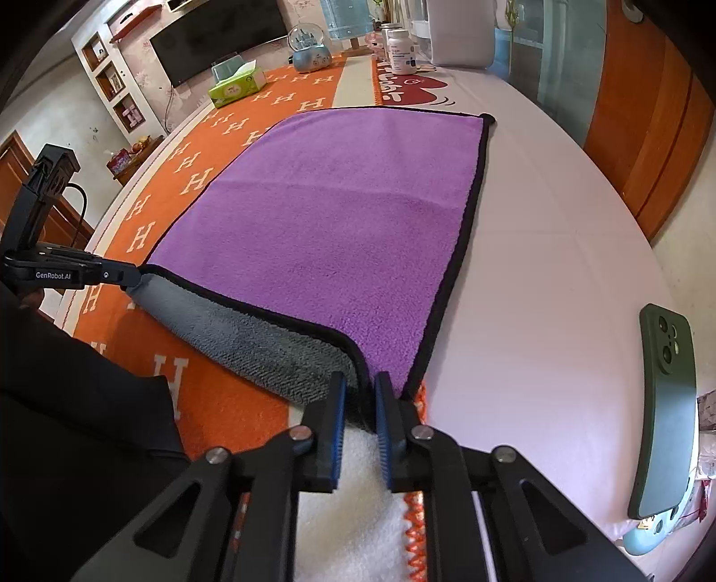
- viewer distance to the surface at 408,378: 13.3 cm
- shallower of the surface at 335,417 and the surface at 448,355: the surface at 335,417
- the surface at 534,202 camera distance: 18.5 cm
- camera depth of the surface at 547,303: 14.5 cm
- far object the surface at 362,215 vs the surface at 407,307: the surface at 362,215
